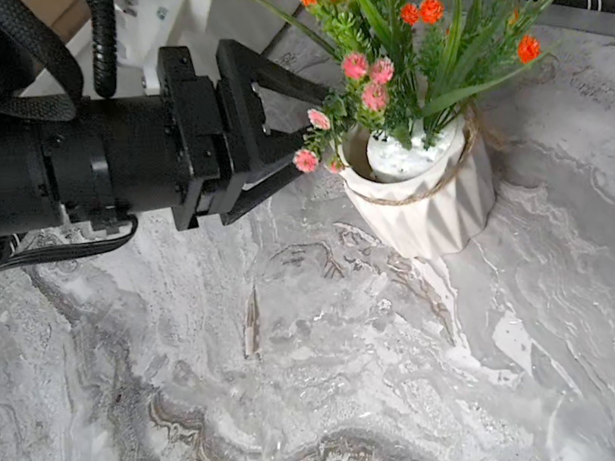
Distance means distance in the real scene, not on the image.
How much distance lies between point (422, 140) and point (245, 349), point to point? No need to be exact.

19 cm

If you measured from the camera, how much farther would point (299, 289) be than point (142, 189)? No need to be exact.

10 cm

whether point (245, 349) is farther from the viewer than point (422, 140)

yep

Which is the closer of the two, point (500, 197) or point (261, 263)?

point (500, 197)

